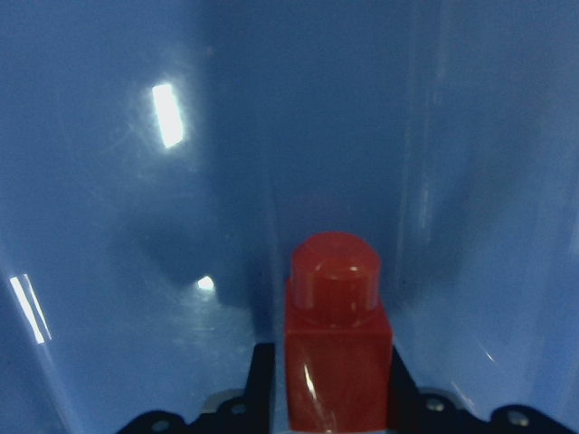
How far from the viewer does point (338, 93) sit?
125mm

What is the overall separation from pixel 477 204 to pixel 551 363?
96mm

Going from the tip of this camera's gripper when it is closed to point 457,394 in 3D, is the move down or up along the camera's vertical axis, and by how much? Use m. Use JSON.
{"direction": "down", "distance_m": 0.022}

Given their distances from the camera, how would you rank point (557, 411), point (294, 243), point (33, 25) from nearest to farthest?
1. point (33, 25)
2. point (294, 243)
3. point (557, 411)

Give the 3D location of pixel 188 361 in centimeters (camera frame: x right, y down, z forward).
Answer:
(-3.9, 5.4, 15.9)

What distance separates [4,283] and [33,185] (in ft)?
0.115

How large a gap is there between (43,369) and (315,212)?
0.111 meters

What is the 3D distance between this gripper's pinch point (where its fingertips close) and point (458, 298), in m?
0.059

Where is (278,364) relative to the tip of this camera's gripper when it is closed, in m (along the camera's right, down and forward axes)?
(-0.018, -0.001, 0.003)

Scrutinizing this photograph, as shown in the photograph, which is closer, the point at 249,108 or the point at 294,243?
the point at 249,108

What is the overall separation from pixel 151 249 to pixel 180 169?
0.096ft

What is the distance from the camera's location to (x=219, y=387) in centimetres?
16.6

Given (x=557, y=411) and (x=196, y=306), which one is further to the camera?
(x=557, y=411)

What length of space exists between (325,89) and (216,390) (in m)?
0.122

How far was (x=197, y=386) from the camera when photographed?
165mm

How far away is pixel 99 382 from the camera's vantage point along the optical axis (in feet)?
0.513

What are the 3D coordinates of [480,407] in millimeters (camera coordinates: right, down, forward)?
(88, 88, 195)

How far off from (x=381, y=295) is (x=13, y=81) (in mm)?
135

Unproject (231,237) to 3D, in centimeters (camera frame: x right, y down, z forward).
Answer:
(-2.0, 0.6, 13.9)

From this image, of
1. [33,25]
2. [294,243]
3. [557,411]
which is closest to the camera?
[33,25]

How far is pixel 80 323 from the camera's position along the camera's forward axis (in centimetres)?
14.5

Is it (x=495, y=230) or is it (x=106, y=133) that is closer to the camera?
(x=106, y=133)

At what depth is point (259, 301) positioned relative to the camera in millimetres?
152

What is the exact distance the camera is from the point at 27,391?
144mm

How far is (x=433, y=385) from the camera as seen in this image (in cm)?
18.4

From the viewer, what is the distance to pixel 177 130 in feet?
0.402

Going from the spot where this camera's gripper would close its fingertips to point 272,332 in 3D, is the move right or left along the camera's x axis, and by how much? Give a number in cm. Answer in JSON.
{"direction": "left", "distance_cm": 2.0}
